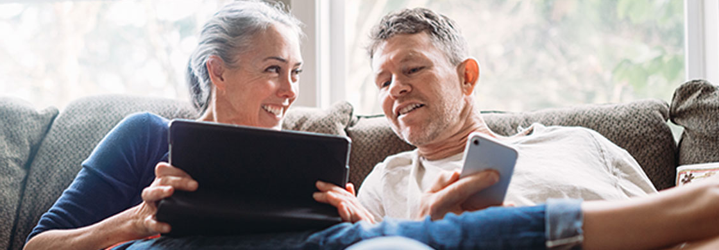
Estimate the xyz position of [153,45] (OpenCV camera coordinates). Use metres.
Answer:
(-0.82, -0.32, 2.55)

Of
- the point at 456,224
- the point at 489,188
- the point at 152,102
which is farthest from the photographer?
the point at 152,102

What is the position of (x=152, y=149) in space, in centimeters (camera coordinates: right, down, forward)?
(-48, 6, 149)

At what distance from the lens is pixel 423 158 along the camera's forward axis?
1725mm

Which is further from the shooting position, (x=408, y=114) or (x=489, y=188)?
(x=408, y=114)

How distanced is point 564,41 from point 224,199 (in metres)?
1.70

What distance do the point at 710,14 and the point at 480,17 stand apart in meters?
0.79

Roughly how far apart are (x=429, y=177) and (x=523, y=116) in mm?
432

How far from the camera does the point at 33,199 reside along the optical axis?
1.79 meters

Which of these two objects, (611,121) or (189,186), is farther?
(611,121)

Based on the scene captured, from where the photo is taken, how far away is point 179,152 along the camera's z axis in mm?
1087

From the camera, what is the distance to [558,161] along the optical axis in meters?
1.52

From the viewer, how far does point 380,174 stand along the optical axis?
5.45ft

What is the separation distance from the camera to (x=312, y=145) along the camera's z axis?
1.08m

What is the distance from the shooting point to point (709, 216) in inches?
34.8

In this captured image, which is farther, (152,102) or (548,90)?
(548,90)

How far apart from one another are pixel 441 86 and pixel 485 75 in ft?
2.62

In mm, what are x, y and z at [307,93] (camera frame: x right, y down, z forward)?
(-190, -116, 2350)

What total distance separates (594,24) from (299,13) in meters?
1.08

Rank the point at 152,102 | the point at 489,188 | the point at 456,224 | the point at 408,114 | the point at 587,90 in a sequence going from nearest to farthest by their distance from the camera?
the point at 456,224, the point at 489,188, the point at 408,114, the point at 152,102, the point at 587,90

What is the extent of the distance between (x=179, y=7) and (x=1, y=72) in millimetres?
838

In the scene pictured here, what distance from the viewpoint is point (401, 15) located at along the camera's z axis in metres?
1.73

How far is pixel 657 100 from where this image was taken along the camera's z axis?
72.5 inches
